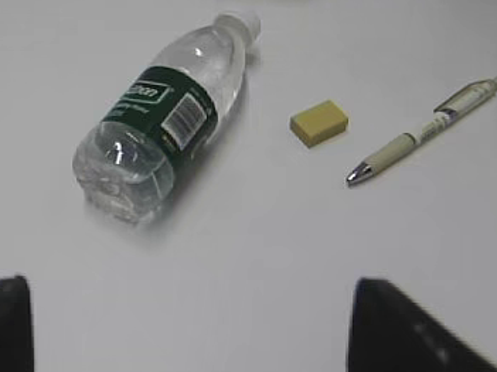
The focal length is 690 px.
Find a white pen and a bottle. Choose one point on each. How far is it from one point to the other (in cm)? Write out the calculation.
White pen: at (473, 95), depth ≈ 47.2 cm
Bottle: at (130, 159), depth ≈ 38.9 cm
Offset across the image ≈ 23.0 cm
Depth offset = 47.2 − 38.9 = 8.3 cm
Total distance = √(offset across the image² + depth offset²) = √(23.0² + 8.3²) = 24.5 cm
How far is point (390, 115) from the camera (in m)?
0.473
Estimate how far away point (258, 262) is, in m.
0.399
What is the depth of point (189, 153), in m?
0.411
